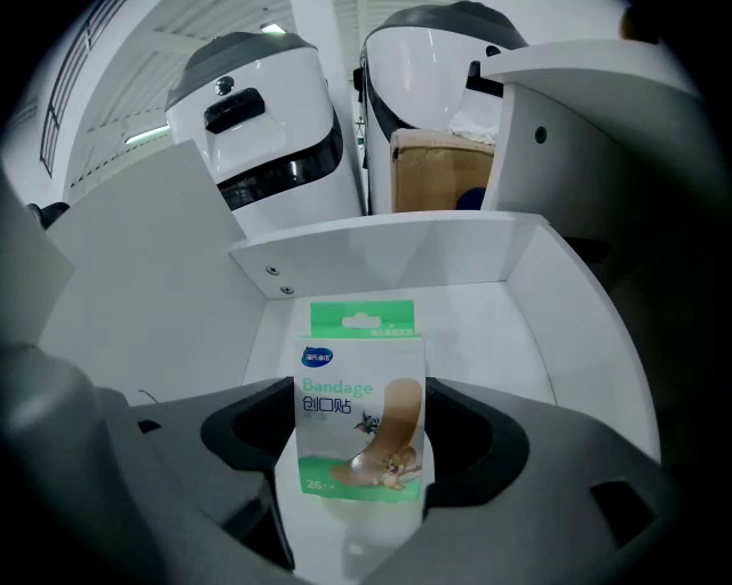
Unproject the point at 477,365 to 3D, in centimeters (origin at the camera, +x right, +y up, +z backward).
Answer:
(9.0, -5.7, -11.7)

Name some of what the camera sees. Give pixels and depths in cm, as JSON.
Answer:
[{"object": "open drawer", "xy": [487, 326], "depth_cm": 13.4}]

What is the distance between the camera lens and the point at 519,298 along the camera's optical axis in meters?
0.13

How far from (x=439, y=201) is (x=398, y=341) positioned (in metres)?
0.23

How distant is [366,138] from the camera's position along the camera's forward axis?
56.3 centimetres

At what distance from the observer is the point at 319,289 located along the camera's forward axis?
0.558ft

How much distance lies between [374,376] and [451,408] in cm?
3.6

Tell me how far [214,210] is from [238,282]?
7.3cm

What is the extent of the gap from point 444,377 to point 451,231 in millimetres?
111

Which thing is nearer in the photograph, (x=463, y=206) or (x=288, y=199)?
(x=463, y=206)

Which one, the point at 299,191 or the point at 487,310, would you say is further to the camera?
the point at 299,191

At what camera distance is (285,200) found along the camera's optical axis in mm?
452

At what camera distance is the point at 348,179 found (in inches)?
20.51

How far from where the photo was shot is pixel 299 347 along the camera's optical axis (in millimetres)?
81

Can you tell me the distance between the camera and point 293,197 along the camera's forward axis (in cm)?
45.2

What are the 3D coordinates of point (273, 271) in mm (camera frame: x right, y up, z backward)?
(-86, 21, -155)

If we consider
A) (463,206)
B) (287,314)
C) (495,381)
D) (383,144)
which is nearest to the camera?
(495,381)

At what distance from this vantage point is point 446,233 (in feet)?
0.39
